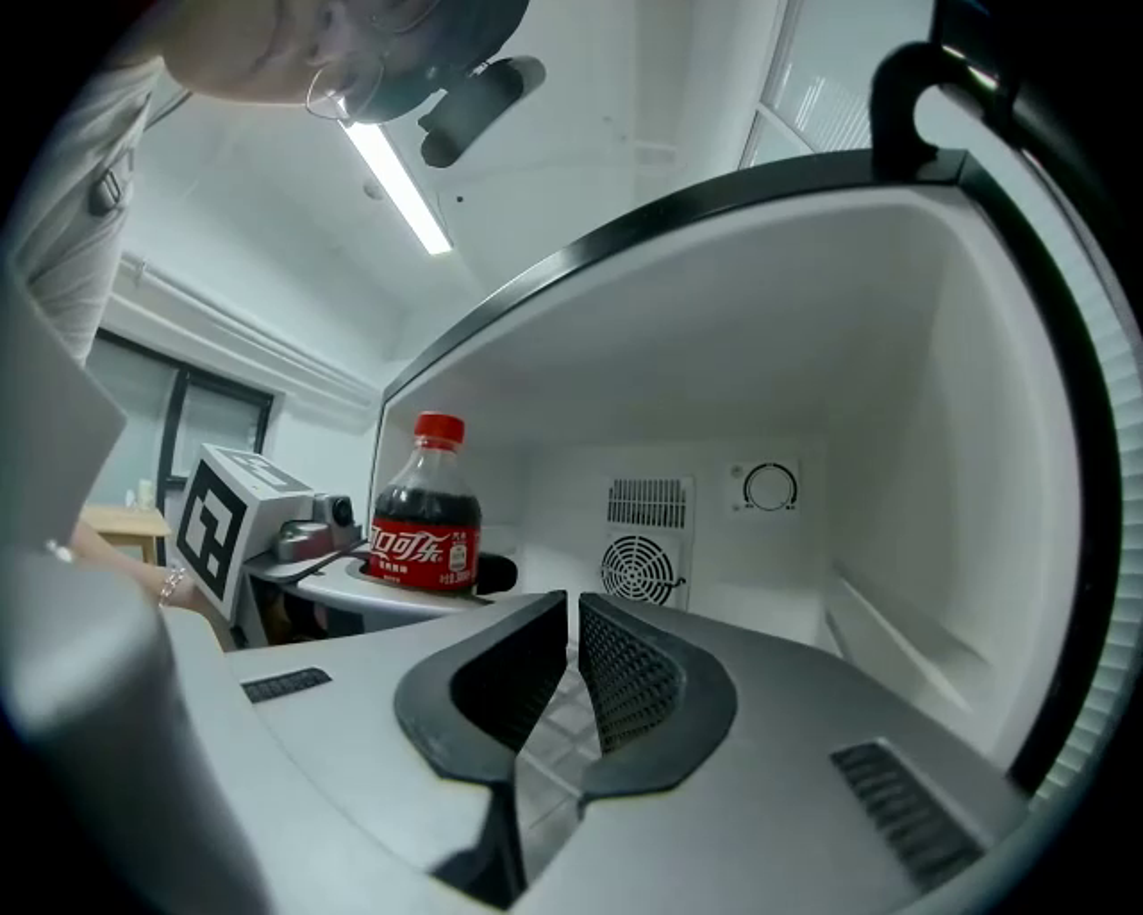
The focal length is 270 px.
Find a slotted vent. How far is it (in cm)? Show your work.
Position in the image: (649, 503)
Edge pixels: (648, 479), (648, 526)
Size in pixels = 526 - 479 = 47 px
Physical size ~ 4.7 cm
Distance = focal length * physical size / size in pixels = 270 * 4.7 / 47 = 27.0 cm
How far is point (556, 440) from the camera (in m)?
0.304
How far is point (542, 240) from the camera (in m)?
2.049
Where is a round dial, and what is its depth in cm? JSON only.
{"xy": [772, 486], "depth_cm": 19.3}
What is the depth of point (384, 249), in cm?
182.3
